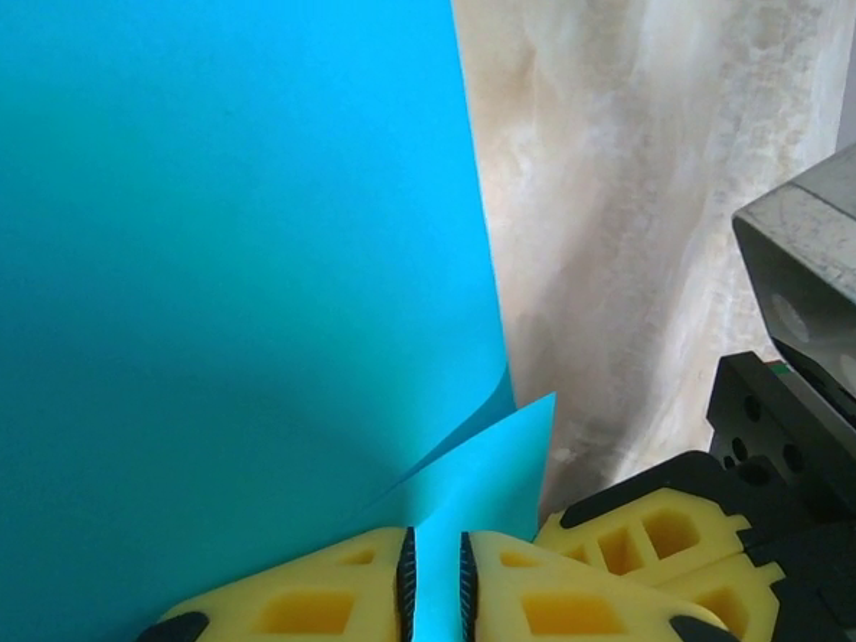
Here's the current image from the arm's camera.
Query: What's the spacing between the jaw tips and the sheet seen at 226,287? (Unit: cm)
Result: 5.6 centimetres.
